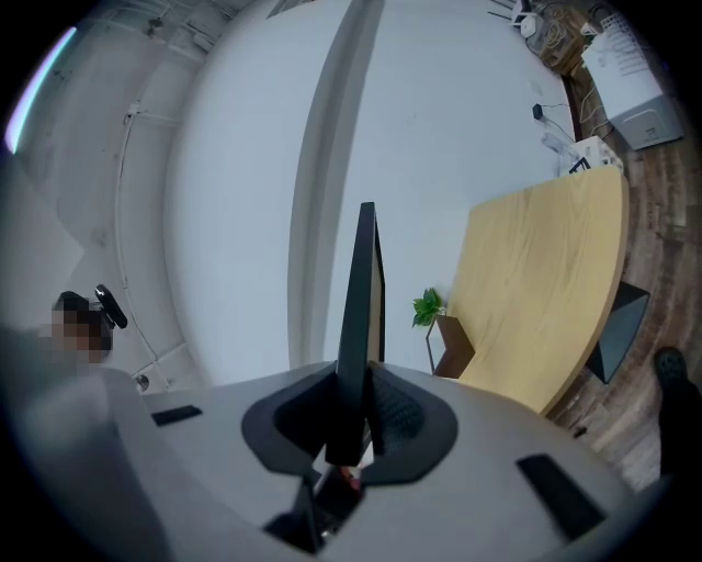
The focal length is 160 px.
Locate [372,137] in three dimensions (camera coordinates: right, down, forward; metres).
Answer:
(0.094, -0.675, 0.637)

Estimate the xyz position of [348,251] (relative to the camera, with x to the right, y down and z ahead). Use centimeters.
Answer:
(-2.1, -14.3, 81.9)

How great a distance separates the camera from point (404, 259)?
757mm

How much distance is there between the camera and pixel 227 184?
0.725m

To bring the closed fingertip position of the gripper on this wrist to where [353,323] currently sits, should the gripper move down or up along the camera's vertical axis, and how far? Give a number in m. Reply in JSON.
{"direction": "up", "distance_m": 0.024}

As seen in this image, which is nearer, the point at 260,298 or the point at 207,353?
the point at 260,298

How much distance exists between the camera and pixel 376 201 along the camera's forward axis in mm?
718

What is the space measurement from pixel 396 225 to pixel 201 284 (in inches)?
56.24

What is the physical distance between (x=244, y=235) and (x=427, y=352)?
3.932ft

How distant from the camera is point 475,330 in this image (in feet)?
1.487

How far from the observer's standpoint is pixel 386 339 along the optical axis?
89.4 cm

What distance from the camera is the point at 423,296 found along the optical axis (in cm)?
77.2

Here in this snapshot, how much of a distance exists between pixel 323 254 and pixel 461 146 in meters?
0.858

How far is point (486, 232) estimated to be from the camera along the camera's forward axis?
474mm

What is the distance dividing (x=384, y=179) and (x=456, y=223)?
38.4 cm

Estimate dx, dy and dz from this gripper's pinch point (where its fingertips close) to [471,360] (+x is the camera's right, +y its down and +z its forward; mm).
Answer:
(385, 203, 325)

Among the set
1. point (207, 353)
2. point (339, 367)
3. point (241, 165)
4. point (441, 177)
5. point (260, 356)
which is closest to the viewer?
point (339, 367)

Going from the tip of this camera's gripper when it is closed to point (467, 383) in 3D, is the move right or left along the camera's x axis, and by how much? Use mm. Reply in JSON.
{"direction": "right", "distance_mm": 369}

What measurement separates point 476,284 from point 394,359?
64.5 centimetres

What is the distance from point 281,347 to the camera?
0.909 metres

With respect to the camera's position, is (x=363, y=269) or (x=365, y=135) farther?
(x=365, y=135)

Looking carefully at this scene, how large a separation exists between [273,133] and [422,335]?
1269 millimetres

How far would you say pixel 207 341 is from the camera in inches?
48.49

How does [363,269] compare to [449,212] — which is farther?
[449,212]

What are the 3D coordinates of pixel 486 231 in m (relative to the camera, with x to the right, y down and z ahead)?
(0.471, -0.173, 0.475)

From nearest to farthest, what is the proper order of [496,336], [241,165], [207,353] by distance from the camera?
[496,336] < [241,165] < [207,353]

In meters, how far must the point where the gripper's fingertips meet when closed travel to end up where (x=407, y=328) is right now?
0.824
